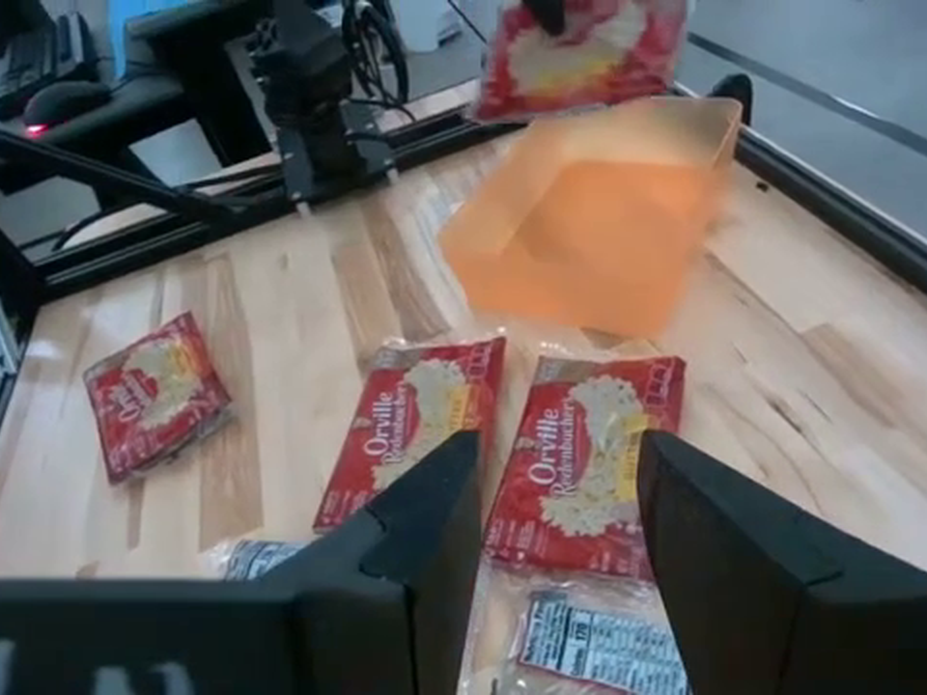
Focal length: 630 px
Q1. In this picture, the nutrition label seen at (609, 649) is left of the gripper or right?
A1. right

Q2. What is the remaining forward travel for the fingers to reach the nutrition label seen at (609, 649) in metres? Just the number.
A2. 0.148

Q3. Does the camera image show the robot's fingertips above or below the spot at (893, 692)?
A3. above

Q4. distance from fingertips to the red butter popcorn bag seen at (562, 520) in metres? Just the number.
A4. 0.263

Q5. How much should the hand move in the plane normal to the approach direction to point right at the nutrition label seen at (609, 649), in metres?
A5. right by 0.040 / down by 0.195

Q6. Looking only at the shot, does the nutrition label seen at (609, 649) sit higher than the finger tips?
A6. no

